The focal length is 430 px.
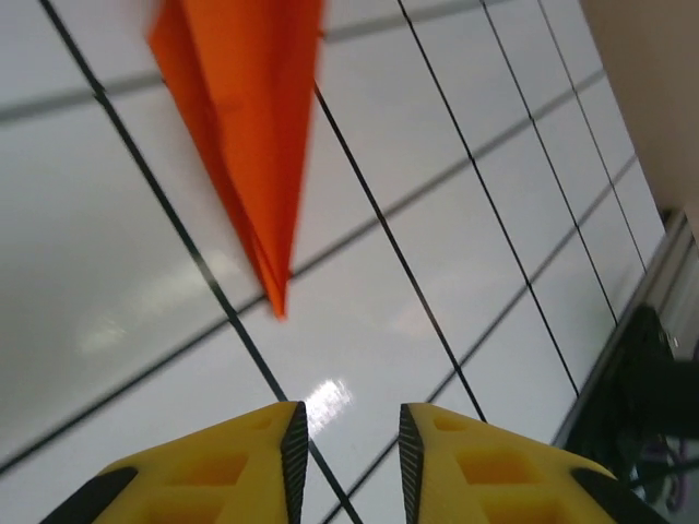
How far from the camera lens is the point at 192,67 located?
0.18m

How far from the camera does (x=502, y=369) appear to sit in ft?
0.92

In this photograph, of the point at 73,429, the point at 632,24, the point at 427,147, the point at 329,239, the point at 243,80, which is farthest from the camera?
the point at 632,24

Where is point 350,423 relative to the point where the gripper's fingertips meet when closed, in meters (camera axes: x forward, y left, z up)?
(0.113, 0.000, -0.042)

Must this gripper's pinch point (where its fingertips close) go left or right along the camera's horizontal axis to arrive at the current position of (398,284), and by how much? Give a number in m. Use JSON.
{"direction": "right", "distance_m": 0.026}

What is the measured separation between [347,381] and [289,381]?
3.2 cm

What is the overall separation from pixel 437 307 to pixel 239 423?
0.19m

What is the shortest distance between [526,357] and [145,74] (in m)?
0.28

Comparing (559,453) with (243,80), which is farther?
(243,80)

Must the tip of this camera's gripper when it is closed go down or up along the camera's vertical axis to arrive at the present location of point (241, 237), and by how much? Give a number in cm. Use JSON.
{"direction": "up", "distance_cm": 4.6}

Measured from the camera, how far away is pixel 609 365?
0.36 m

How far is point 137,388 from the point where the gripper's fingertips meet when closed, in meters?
0.10

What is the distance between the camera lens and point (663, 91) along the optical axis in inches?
19.70

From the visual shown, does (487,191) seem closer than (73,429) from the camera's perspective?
No

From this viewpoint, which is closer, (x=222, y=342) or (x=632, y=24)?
(x=222, y=342)

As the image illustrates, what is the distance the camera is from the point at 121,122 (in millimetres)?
166

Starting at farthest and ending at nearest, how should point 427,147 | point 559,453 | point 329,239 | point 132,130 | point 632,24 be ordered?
point 632,24 > point 427,147 > point 329,239 > point 132,130 > point 559,453

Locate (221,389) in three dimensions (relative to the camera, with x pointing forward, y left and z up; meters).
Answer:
(0.173, 0.051, -0.050)

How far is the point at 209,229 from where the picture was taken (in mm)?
180

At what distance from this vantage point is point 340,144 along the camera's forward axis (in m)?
0.23

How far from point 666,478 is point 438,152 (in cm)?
35.1

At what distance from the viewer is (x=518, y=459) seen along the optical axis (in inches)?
2.65

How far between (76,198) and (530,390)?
11.29 inches

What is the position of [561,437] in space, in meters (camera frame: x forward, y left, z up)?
(0.306, -0.153, -0.124)

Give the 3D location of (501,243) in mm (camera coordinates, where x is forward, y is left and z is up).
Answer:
(302, -108, 14)

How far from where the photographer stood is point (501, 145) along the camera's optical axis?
32.1 centimetres

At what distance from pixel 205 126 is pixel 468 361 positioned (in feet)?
0.64
